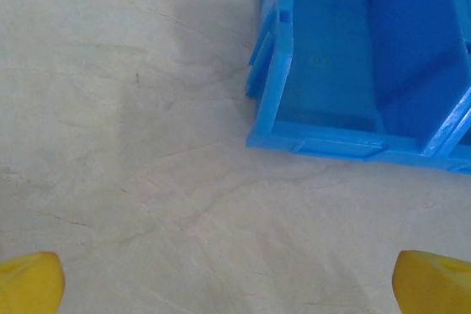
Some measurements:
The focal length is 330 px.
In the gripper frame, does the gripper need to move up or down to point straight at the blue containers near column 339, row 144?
down

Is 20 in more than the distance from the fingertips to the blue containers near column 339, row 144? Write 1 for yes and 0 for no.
1

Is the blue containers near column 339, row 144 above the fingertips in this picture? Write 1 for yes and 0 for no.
1

